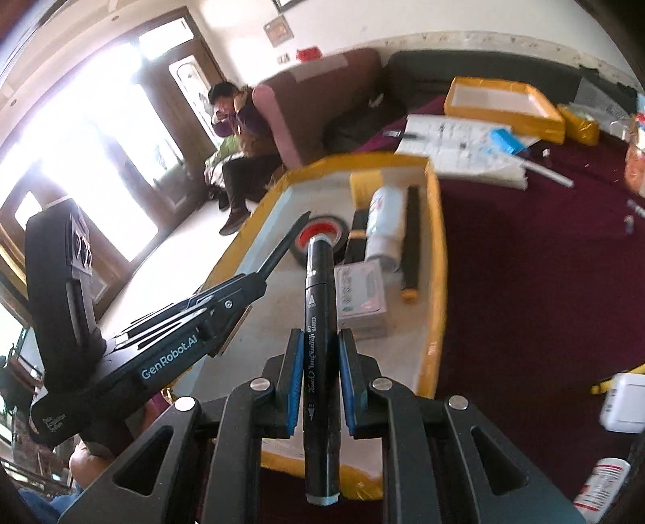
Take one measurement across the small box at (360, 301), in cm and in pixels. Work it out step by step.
True span ≈ 5.4 cm
Endpoints: (355, 263), (365, 338)
Apparent span = √((365 − 355)² + (338 − 263)²) = 76 px
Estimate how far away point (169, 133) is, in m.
2.17
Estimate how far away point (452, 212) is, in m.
0.23
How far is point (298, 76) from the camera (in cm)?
97.6
